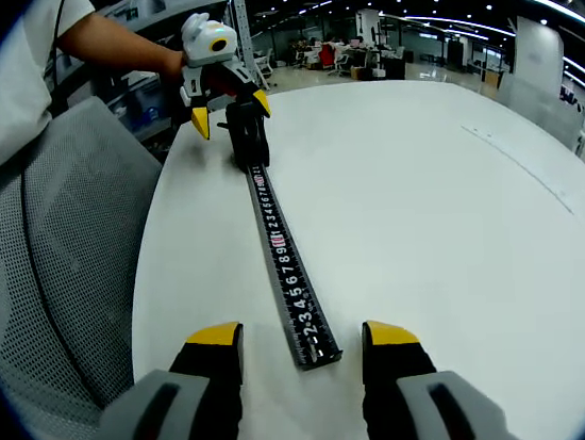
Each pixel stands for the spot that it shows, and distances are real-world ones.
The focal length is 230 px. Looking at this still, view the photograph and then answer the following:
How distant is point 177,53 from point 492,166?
54.9 centimetres

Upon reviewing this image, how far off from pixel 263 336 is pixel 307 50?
622.3 centimetres

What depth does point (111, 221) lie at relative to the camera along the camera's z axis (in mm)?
218

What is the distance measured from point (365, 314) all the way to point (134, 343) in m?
0.19

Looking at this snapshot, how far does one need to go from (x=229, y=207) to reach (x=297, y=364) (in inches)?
6.97

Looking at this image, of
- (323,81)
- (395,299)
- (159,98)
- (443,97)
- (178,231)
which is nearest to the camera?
(395,299)

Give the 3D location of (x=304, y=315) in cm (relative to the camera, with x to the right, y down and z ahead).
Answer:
(0.7, 6.1, 13.5)

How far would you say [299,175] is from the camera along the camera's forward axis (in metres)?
0.27

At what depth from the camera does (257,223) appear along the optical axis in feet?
0.71

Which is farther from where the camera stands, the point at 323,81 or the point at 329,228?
the point at 323,81

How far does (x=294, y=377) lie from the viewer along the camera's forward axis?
0.382ft

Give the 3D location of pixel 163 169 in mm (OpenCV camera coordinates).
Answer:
(-234, -89, 351)

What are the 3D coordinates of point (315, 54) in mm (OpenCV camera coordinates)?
(493, -3958, 4321)

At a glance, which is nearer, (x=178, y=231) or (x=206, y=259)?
(x=206, y=259)

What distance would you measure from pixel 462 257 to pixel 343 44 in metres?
5.55

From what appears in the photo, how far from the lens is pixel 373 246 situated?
18.0 cm

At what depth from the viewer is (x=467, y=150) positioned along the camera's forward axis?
0.27m

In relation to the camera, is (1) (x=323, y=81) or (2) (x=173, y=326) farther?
(1) (x=323, y=81)

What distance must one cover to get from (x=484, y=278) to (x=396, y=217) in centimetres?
10.4

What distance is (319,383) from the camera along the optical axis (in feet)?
0.37

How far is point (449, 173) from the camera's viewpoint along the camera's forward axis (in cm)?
23.7

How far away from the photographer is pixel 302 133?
35.6cm

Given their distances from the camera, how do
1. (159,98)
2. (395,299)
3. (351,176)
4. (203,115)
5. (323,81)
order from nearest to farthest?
(395,299), (351,176), (203,115), (159,98), (323,81)
